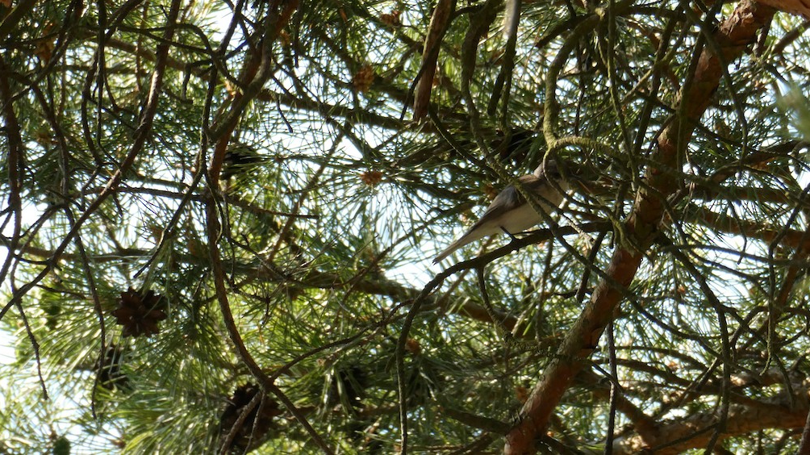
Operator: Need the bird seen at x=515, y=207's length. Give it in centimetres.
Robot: 11.9 cm
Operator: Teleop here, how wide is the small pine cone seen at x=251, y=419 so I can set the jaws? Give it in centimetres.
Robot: 3.8 cm
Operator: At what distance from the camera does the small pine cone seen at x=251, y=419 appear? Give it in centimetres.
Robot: 110.3 cm
